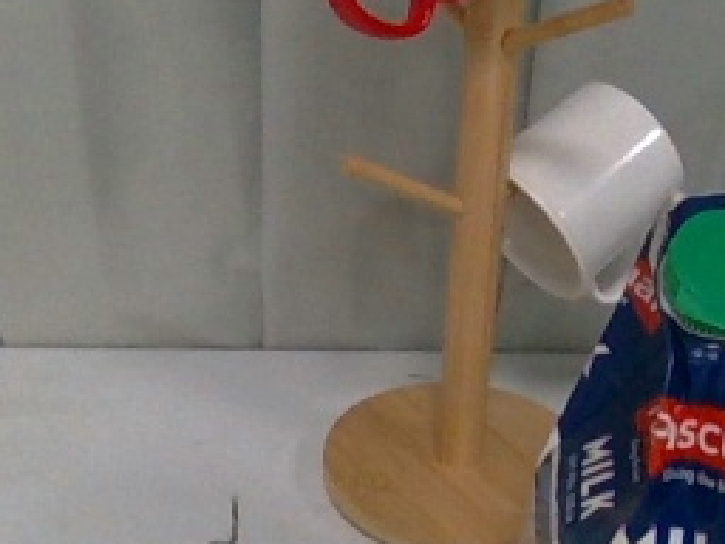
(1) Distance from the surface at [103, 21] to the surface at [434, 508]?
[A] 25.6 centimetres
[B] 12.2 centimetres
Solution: A
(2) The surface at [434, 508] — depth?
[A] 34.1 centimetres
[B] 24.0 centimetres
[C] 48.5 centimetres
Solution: C
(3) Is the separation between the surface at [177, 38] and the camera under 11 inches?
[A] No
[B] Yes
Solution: A
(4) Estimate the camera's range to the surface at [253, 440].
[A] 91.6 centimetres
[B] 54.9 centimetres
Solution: B
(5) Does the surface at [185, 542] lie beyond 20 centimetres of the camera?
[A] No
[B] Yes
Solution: B
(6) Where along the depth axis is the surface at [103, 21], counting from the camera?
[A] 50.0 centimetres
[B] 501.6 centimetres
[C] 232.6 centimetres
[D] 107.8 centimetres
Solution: A
